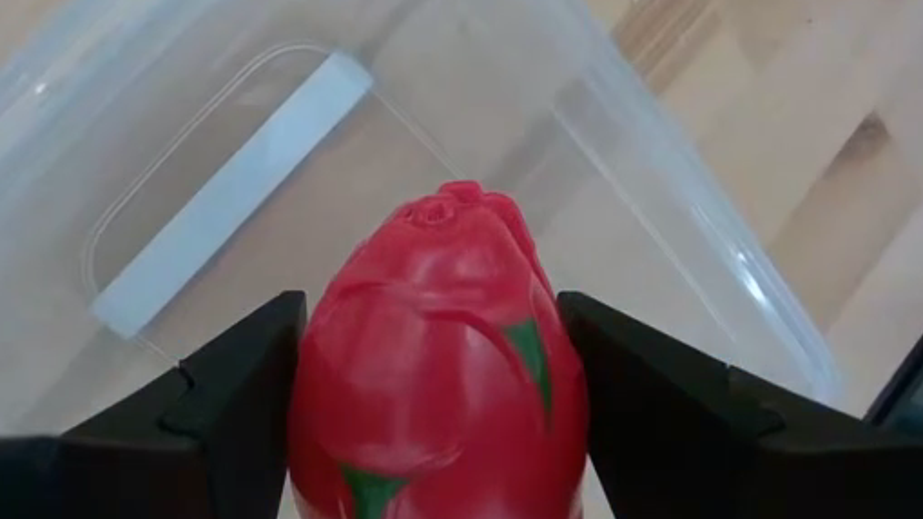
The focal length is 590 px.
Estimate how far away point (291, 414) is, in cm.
8.6
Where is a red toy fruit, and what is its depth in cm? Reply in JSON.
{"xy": [439, 414], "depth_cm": 7.6}
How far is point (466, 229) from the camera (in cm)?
8.9
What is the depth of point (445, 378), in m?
0.077
